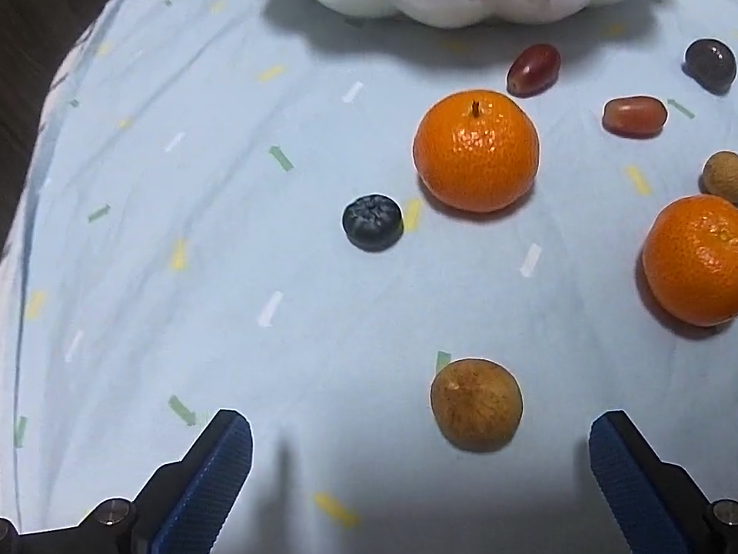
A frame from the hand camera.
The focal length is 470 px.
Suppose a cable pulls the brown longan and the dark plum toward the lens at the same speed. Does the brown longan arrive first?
Yes

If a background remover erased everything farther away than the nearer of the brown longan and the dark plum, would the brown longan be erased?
No

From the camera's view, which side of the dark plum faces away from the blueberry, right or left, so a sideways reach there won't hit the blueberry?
Right

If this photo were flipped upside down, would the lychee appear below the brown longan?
Yes

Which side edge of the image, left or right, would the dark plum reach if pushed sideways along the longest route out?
Left

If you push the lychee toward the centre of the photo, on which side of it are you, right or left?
Right

